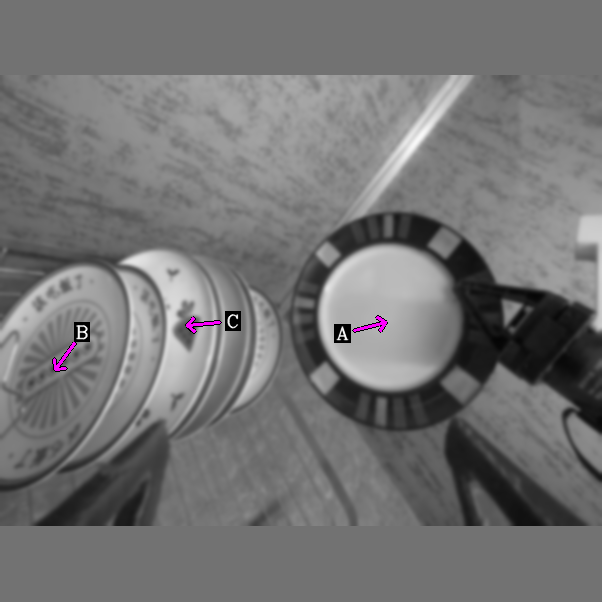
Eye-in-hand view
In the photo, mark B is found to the left of the gripper.
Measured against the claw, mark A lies right.
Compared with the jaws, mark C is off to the left.
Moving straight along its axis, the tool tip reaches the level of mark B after 126 mm.
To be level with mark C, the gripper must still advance 177 mm.
